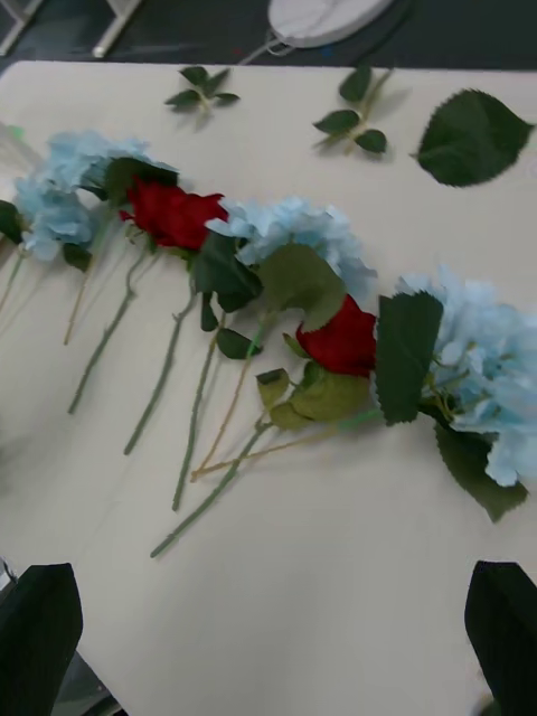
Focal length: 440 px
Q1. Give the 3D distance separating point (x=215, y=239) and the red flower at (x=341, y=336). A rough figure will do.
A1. about 16cm

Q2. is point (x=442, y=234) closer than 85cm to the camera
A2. yep

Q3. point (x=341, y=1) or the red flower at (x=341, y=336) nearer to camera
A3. the red flower at (x=341, y=336)

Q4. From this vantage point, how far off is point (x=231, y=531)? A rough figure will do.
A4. about 40cm

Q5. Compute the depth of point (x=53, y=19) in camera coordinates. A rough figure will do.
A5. about 279cm

